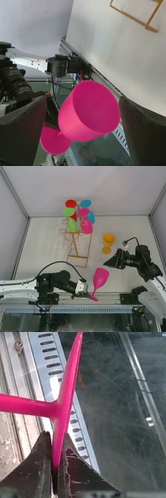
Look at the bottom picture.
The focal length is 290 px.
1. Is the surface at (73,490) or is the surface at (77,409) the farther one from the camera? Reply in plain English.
The farther one is the surface at (77,409).
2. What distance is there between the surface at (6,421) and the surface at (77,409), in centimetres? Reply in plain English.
That's roughly 8.6 cm.
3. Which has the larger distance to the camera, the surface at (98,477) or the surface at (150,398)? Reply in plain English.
the surface at (150,398)
